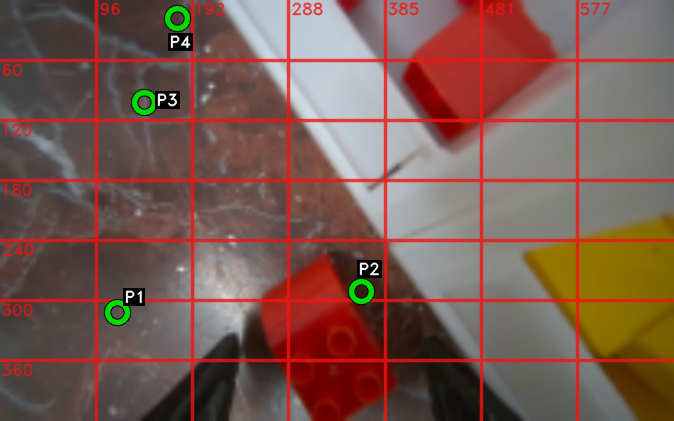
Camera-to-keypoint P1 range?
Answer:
Approx. 10.6cm.
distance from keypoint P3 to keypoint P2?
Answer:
Approx. 12.3cm.
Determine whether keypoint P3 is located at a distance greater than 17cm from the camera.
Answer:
No.
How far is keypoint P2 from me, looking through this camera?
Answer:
Approx. 10.0cm.
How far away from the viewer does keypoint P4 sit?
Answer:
Approx. 10.6cm.
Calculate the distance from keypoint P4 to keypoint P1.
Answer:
Approx. 12.6cm.
